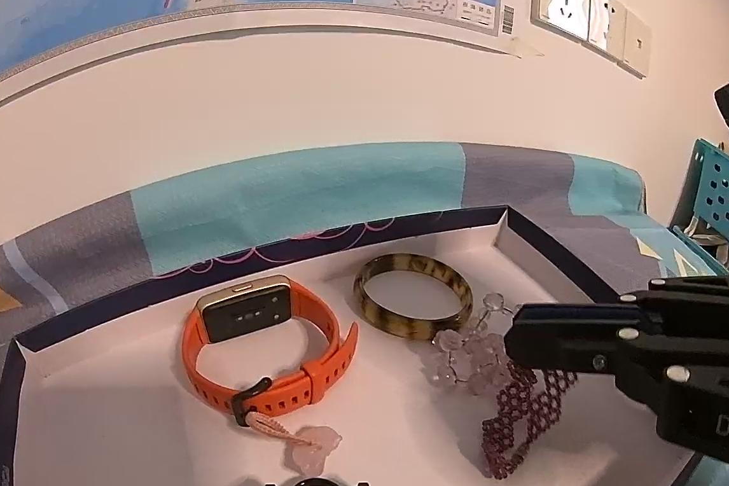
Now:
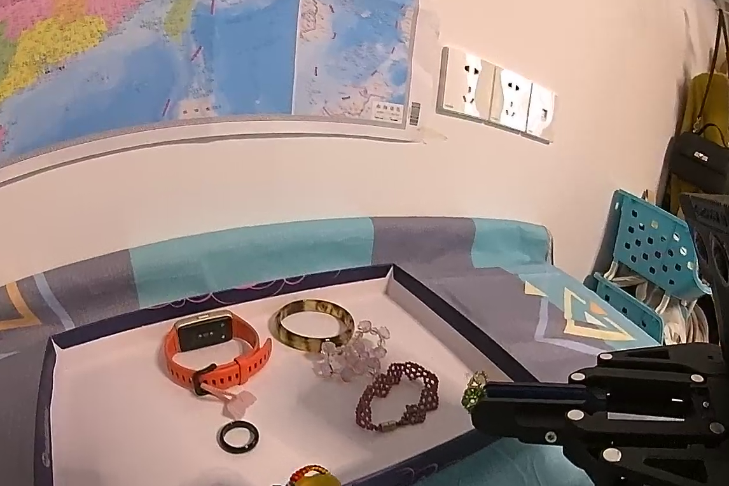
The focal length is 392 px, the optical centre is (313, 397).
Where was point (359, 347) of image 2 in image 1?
[492, 338]
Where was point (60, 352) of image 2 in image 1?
[31, 356]
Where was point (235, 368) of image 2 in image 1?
[304, 383]
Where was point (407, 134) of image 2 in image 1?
[500, 44]
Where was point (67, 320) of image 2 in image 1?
[55, 297]
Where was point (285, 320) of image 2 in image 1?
[370, 286]
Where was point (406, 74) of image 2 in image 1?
out of view
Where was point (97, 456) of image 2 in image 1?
out of view
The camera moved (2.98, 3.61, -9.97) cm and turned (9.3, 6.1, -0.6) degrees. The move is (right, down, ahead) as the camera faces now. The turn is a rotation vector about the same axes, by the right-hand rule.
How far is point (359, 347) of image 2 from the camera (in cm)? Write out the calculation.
Match in image 1: (492, 338)
Lens distortion: too large to triangulate
Depth by eye ≈ 28.2 cm
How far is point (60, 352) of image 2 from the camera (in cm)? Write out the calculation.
Match in image 1: (31, 356)
Lens distortion: too large to triangulate
Depth by eye ≈ 24.1 cm
